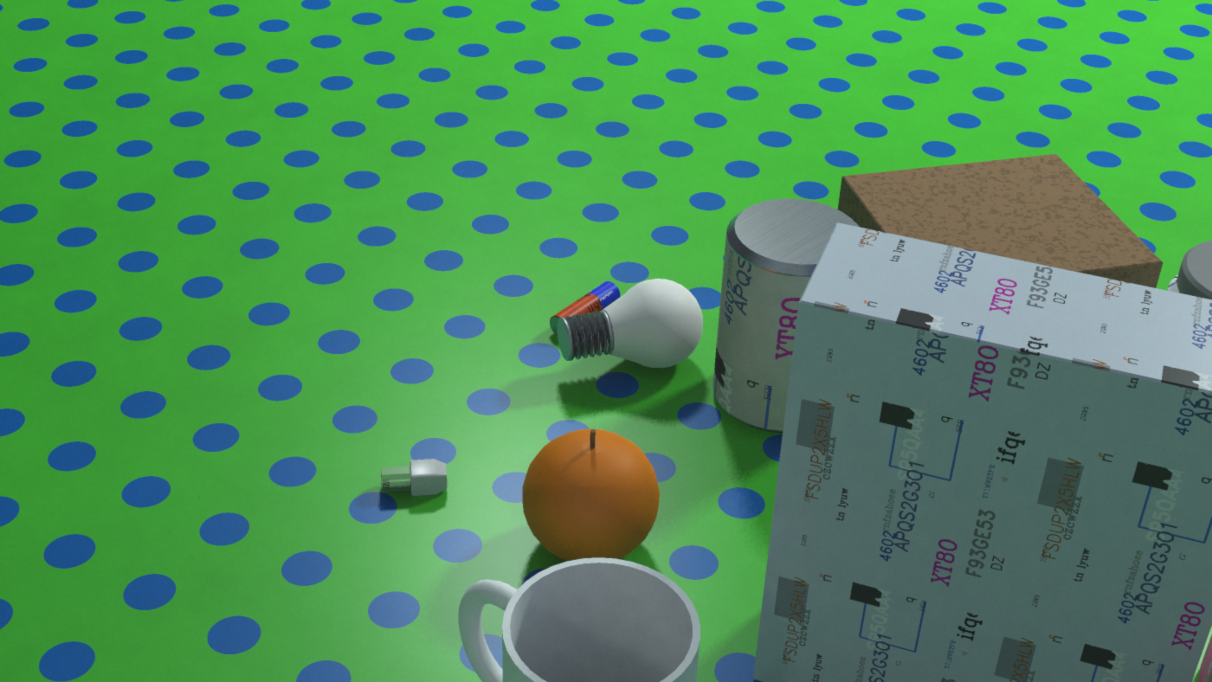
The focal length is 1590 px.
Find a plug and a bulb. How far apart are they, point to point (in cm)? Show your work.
Plug: pixel (415, 478), depth ≈ 81.4 cm
Bulb: pixel (637, 326), depth ≈ 88.8 cm
Gap in the image plane ≈ 13.9 cm
Depth gap = 88.8 − 81.4 = 7.4 cm
Total distance = √(gap in the image plane² + depth gap²) = √(13.9² + 7.4²) = 15.7 cm
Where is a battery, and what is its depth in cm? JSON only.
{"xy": [589, 303], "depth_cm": 94.7}
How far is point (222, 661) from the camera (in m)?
0.726
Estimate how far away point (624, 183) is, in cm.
109.1
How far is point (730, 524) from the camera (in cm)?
81.2
